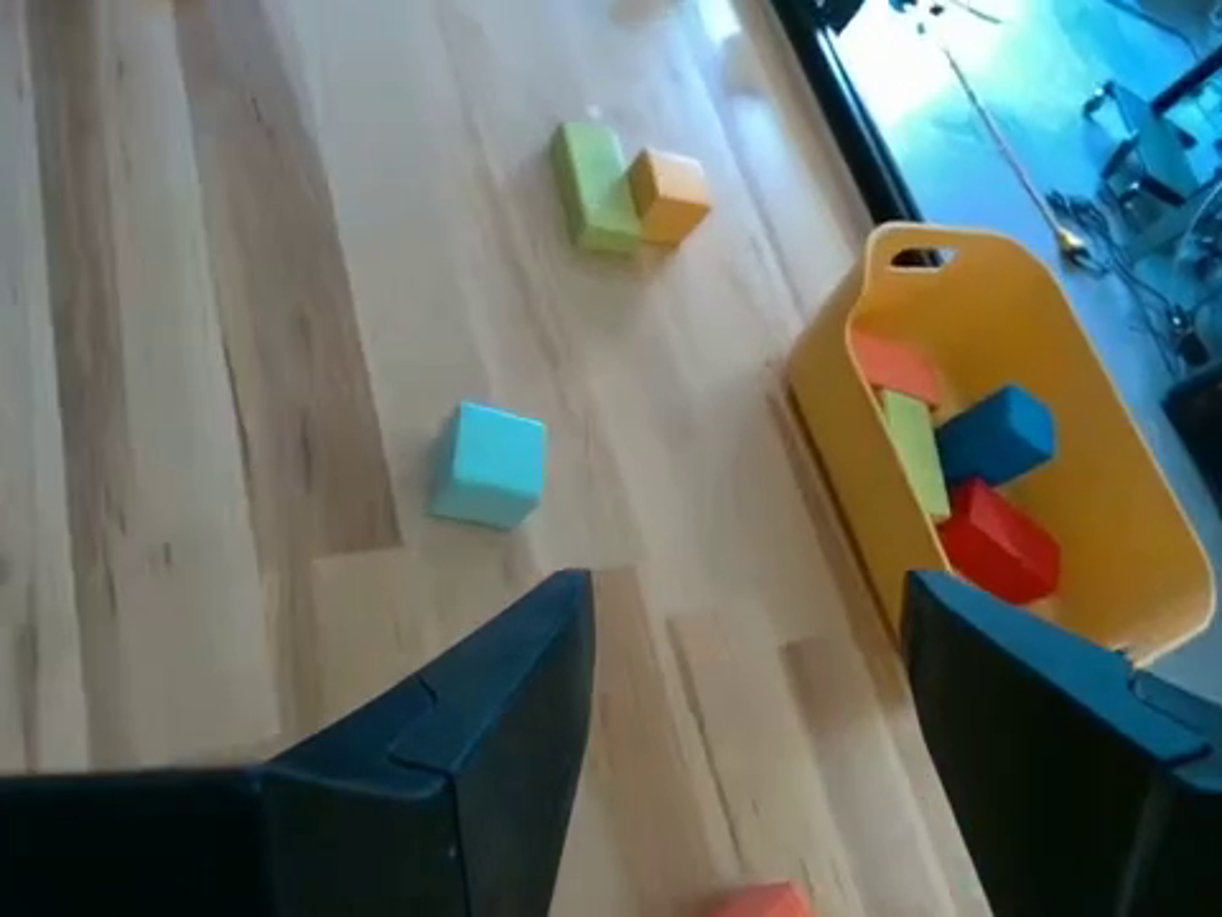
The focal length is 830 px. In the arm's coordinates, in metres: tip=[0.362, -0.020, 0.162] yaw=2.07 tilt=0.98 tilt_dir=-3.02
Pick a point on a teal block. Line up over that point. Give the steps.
Teal block: at (490, 469)
Going straight down, the gripper lands at: (427, 784)
Gap right in the picture ≈ -0.002 m
Gap up in the picture ≈ 0.089 m
Picture right, in the arm's axes = (cos(yaw), sin(yaw)) = (cos(2.07), sin(2.07)) = (-0.479, 0.878)
Picture up, in the arm's axes = (-sin(yaw), cos(yaw)) = (-0.878, -0.479)
Move = gap right × picture right + gap up × picture up = -0.002 × (-0.479, 0.878) + 0.089 × (-0.878, -0.479) = (-0.077, -0.044) m
Target = tip + move = (0.362, -0.020) + (-0.077, -0.044) = (0.285, -0.064) m
Distance to move = √((-0.077)² + (-0.044)²) = 0.089 m
Lined up already (within 0.02 m)? 0.089 ≥ 0.02, so no
